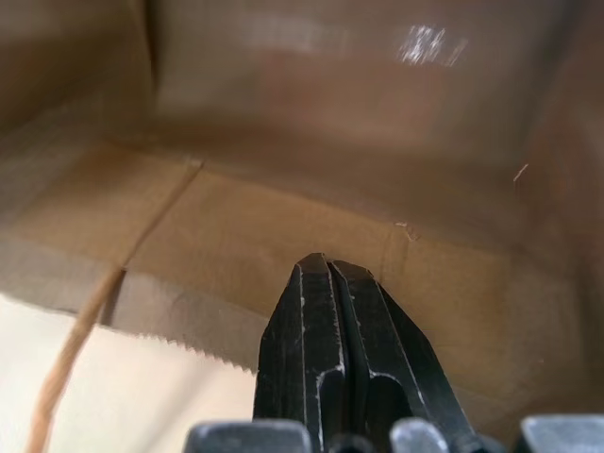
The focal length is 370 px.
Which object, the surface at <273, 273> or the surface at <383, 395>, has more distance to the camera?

the surface at <273, 273>

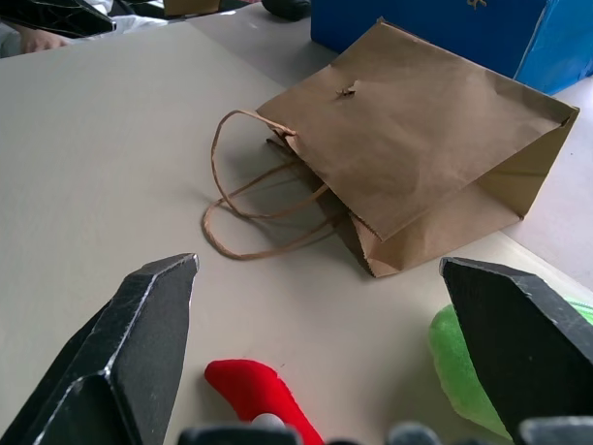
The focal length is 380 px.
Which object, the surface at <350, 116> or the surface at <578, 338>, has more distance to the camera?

the surface at <350, 116>

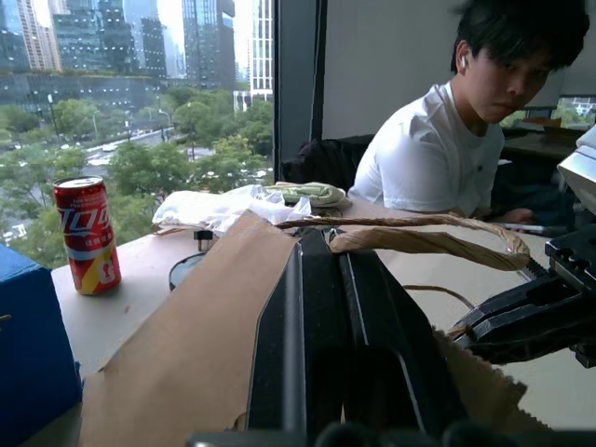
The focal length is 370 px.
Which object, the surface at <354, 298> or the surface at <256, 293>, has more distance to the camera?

the surface at <256, 293>

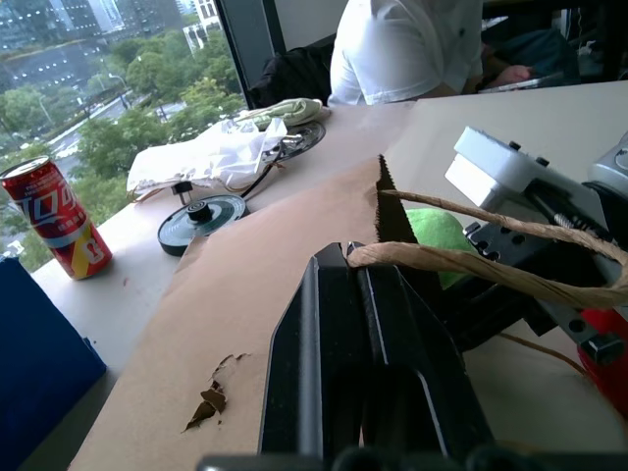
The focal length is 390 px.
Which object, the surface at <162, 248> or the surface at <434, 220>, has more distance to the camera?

the surface at <162, 248>

